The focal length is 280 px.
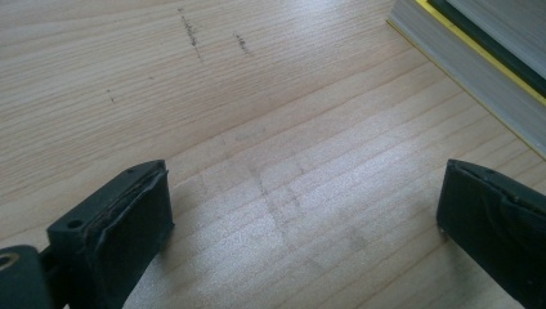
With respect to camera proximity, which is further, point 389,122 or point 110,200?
point 389,122

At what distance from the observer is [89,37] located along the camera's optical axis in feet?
0.449

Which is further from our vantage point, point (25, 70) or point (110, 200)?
point (25, 70)

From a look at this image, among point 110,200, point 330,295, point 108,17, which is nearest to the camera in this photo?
point 110,200

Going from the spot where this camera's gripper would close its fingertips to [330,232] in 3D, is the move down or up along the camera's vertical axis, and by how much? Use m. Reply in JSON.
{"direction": "down", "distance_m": 0.020}

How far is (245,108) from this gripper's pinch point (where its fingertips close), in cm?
3.4

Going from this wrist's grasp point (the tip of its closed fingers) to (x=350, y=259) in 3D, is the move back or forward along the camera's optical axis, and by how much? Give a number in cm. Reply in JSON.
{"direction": "back", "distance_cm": 2.1}

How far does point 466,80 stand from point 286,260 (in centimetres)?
10.5

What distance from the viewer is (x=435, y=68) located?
0.413 ft

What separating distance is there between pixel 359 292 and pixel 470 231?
0.037 m

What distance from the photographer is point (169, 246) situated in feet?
0.307

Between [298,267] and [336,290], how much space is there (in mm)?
14

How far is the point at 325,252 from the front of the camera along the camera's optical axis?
0.092 metres

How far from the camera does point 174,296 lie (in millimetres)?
87

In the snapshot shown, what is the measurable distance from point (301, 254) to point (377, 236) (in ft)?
0.087

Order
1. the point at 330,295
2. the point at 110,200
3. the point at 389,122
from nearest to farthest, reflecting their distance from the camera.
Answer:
the point at 110,200, the point at 330,295, the point at 389,122

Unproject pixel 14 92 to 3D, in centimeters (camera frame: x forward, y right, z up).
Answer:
(12.3, -11.4, 2.7)

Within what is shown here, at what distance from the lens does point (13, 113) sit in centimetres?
11.8

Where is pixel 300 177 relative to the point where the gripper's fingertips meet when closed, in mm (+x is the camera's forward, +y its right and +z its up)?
(-9, 0, -2)

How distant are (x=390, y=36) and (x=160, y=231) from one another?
132 mm

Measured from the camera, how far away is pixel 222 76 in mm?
125

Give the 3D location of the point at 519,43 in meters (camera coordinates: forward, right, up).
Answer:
(0.101, 0.090, 0.040)

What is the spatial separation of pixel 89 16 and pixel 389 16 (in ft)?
0.503

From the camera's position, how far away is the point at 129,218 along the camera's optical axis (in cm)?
6.6

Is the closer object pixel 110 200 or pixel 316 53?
pixel 110 200

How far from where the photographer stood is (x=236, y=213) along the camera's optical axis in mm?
98

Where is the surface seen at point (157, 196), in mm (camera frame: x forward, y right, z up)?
(77, -32, -12)
